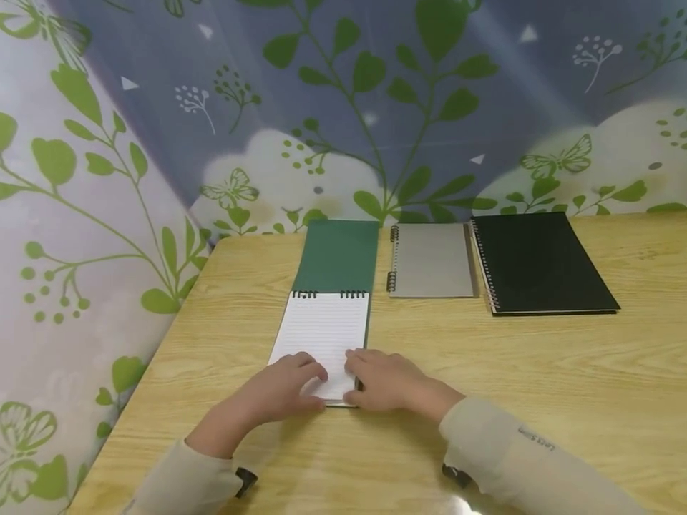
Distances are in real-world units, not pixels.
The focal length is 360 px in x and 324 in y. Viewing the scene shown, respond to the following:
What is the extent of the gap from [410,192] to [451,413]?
1.504 feet

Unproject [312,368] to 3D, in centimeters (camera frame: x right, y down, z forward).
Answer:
(-4.0, 16.2, 47.9)

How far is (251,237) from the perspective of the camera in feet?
2.693

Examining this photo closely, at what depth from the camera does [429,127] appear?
57.3 cm

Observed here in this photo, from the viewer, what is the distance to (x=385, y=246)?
0.704 metres

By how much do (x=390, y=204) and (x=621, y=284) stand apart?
424 millimetres

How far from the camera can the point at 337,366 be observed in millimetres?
522

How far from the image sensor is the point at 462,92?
1.700 feet

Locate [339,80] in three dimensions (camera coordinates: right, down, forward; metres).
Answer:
(-0.005, -0.291, 0.537)

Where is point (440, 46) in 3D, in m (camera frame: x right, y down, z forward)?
(0.129, -0.313, 0.471)

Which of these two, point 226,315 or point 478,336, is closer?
point 478,336

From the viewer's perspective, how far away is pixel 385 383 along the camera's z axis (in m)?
0.412

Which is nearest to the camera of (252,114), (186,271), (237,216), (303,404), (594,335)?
(303,404)

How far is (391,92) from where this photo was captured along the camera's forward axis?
53.6 centimetres

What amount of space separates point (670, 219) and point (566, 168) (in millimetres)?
257

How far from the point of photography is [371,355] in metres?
0.476

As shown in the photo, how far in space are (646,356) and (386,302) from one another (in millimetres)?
371

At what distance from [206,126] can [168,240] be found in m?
0.230

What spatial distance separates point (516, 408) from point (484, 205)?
418 millimetres

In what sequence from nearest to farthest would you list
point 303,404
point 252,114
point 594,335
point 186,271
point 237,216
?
1. point 303,404
2. point 594,335
3. point 252,114
4. point 186,271
5. point 237,216

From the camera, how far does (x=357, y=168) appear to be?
657mm

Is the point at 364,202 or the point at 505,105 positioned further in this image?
the point at 364,202
